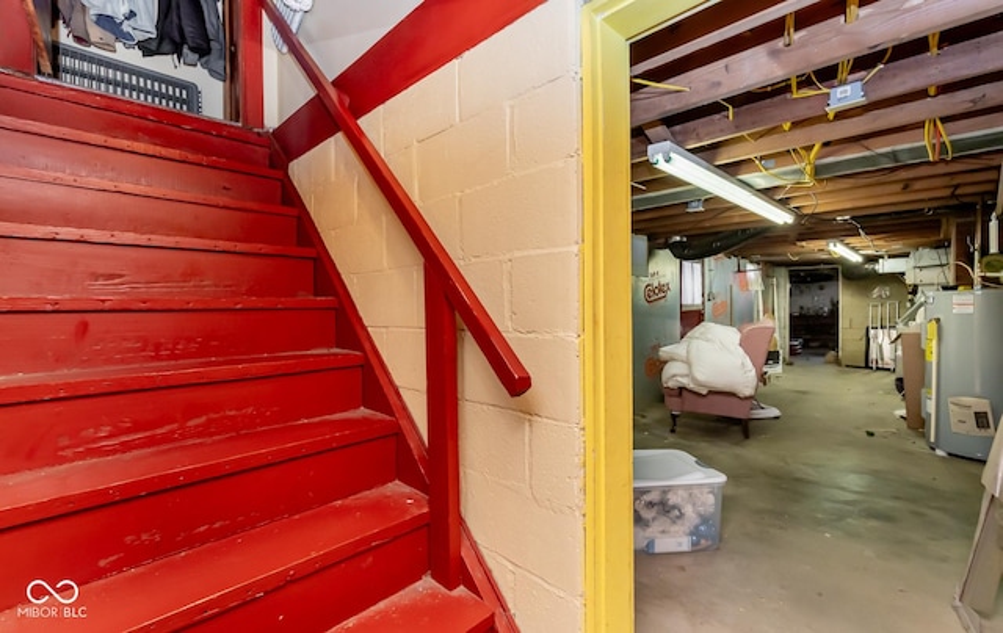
| nearest pick (the white blanket on chair, the plastic storage bin) | The plastic storage bin. |
| which farther the fluorescent light fixture seen at (715, 180) or the upholstered armchair | The upholstered armchair. |
| the spot at pixel (544, 370) depth from viewpoint | 1.41 m. |
| depth to the spot at pixel (897, 82) | 2.03 m. |
| true distance the white blanket on chair seen at (709, 362) to the fluorescent light fixture seen at (715, 180) | 1.50 m. |
